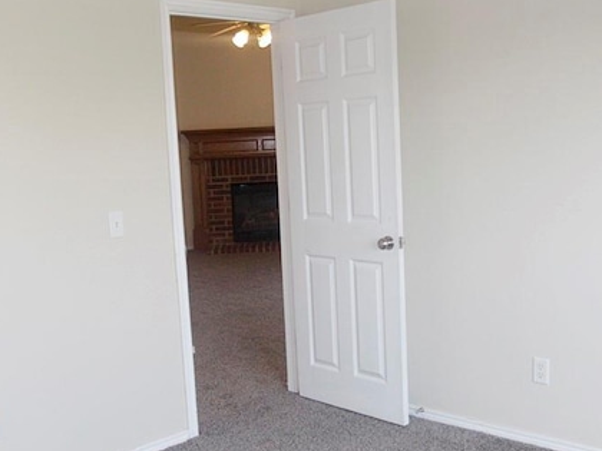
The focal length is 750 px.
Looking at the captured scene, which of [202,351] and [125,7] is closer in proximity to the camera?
[125,7]

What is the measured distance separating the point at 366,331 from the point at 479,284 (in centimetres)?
63

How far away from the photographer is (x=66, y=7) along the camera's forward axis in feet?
10.4

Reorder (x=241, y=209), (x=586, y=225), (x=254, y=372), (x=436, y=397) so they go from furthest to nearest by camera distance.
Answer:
(x=241, y=209) > (x=254, y=372) > (x=436, y=397) > (x=586, y=225)

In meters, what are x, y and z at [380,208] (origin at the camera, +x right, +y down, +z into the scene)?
(0.39, -0.08, 3.65)

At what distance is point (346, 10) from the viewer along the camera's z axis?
3657mm

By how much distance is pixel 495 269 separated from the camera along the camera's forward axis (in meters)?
3.49

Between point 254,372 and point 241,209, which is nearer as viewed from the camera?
point 254,372

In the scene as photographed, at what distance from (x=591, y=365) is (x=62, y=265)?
231 centimetres

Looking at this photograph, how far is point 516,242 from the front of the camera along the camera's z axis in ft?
11.1

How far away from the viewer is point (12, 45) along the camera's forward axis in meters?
3.00

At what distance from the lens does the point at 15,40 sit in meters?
3.01

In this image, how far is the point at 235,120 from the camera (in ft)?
32.3

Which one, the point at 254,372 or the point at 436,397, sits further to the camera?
the point at 254,372

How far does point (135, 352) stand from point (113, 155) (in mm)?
919

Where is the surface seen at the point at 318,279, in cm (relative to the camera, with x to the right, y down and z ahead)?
(10, 29, 400)

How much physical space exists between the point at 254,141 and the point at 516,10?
6651 mm

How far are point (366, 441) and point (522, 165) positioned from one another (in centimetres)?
147

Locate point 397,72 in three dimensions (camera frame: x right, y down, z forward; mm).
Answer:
(467, -739, 3677)

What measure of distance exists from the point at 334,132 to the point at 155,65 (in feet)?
3.04

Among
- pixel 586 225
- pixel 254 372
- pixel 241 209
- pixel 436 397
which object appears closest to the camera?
pixel 586 225

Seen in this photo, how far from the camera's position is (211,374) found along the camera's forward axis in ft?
15.3

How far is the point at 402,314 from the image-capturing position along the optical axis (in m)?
3.65
